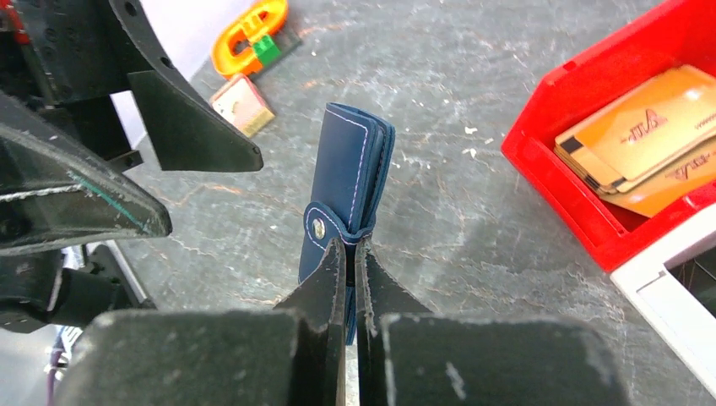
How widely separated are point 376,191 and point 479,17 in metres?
0.354

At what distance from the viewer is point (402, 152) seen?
1.211 ft

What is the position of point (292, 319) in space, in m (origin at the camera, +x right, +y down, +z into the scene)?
(-0.006, 0.011, 0.036)

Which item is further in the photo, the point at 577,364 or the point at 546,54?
the point at 546,54

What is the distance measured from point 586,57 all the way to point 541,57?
0.114 m

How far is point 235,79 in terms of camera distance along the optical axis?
1.704 ft

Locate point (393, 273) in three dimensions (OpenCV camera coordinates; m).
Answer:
(0.033, 0.061, 0.319)

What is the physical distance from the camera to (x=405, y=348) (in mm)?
32

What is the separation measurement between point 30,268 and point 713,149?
1.909 feet

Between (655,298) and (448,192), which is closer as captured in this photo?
(655,298)

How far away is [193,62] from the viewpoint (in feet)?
2.152

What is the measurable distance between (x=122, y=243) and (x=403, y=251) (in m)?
0.414

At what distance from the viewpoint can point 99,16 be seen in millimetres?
196

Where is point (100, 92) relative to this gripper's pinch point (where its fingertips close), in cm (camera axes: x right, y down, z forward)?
(-13.7, -7.7, 4.7)

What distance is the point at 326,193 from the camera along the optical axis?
161 millimetres

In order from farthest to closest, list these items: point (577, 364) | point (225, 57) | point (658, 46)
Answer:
1. point (225, 57)
2. point (658, 46)
3. point (577, 364)

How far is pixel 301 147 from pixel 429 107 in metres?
0.156

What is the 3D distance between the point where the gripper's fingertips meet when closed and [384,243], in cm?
18.9

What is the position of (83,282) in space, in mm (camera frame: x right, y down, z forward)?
(-313, 90, 415)

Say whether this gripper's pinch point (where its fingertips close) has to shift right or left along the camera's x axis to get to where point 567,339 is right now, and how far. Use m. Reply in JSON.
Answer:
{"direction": "right", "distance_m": 0.021}

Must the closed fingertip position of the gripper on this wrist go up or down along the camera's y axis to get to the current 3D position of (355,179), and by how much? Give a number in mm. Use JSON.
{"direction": "up", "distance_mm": 26}

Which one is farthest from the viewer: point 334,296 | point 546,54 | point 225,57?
point 225,57

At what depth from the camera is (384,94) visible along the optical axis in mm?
413

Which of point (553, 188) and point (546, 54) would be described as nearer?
point (553, 188)

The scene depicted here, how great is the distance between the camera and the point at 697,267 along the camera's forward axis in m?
0.222

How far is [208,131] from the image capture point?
20.6 cm

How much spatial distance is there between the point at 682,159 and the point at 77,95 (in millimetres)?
373
